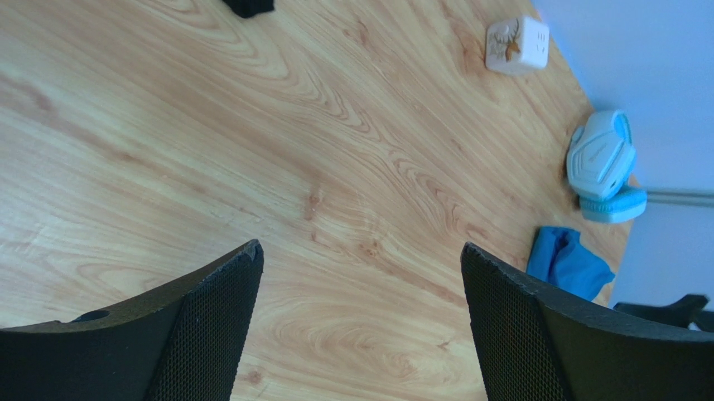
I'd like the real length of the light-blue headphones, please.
It measures roughly 18.6 centimeters.

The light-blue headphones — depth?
57.4 centimeters from the camera.

